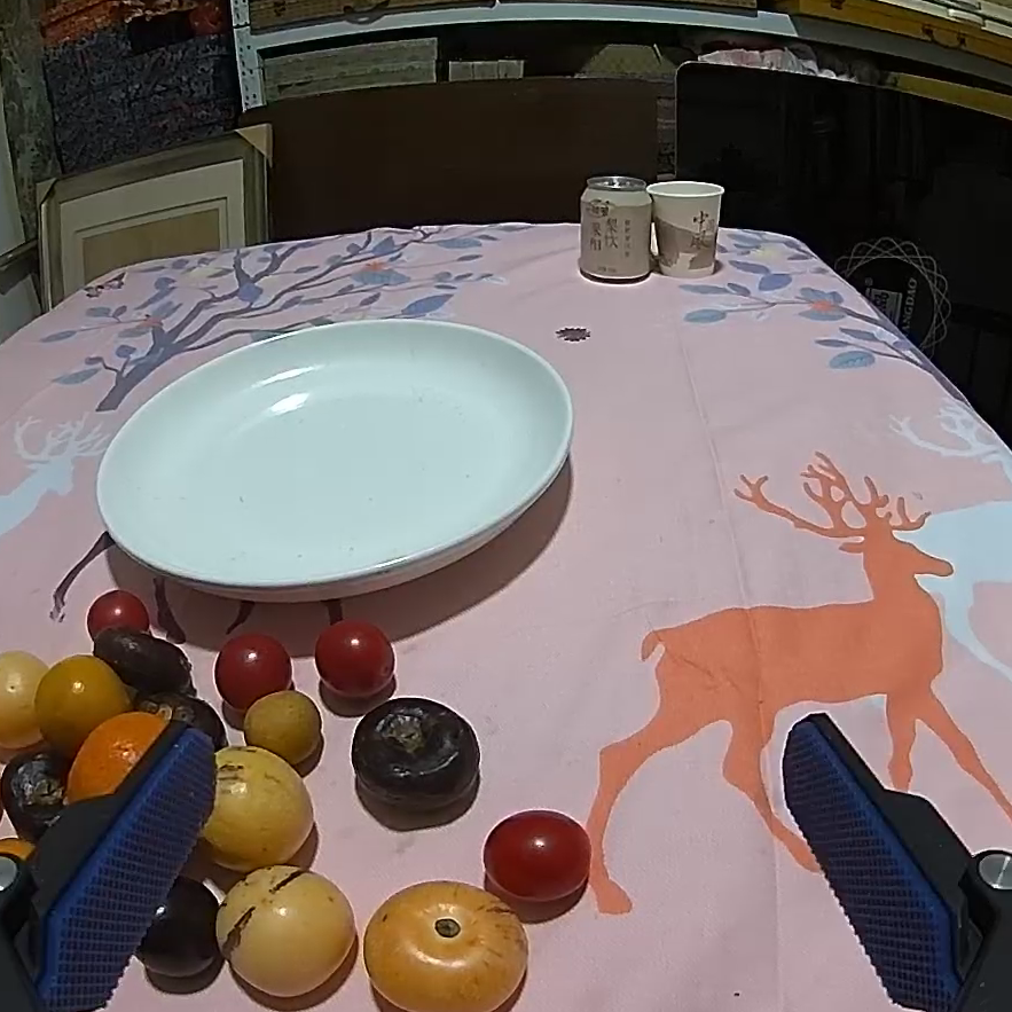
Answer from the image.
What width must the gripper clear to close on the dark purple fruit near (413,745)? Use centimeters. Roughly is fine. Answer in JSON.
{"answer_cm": 4}
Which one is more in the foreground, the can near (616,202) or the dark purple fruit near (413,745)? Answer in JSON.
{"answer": "dark purple fruit"}
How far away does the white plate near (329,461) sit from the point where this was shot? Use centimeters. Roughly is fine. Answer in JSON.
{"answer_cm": 38}
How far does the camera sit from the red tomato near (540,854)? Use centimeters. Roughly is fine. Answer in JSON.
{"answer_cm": 19}
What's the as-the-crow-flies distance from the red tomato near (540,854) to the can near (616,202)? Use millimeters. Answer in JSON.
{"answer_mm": 544}
